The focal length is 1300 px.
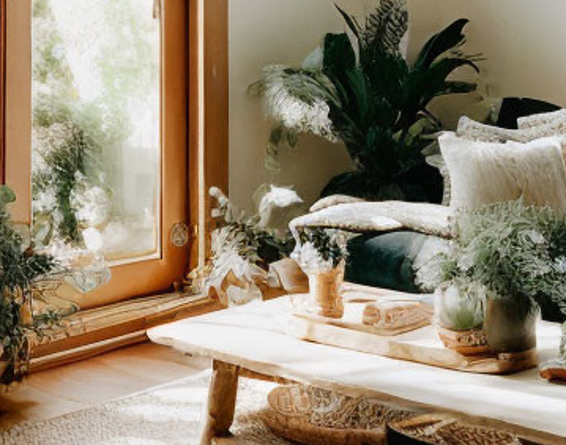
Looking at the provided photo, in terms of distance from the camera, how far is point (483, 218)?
276 centimetres

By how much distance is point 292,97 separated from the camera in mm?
4860

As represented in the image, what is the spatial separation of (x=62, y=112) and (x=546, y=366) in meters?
2.31

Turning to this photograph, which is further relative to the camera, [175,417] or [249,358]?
[175,417]

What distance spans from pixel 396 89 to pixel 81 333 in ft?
4.82

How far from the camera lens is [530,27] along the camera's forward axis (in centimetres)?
503

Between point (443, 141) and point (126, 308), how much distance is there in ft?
4.32

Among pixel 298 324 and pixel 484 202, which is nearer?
pixel 298 324

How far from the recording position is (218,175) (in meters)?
5.00

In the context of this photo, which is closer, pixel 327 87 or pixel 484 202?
pixel 484 202

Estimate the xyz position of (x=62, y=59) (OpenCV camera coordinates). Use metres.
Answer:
(-0.75, -0.55, 4.43)

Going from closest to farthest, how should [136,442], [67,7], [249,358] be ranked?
1. [249,358]
2. [136,442]
3. [67,7]

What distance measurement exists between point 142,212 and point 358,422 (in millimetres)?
2038

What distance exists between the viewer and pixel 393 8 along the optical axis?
4.97m

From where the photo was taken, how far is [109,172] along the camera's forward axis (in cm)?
465

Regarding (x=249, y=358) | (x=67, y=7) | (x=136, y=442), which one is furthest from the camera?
(x=67, y=7)

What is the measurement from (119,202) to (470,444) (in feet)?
7.28

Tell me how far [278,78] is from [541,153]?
1.18m

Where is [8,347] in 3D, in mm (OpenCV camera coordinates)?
(-811, 371, 3862)

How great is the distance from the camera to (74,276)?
416 cm

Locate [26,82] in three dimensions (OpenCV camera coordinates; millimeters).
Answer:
(-833, -452, 4238)

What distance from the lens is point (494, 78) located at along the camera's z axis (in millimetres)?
5171

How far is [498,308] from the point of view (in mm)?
2688
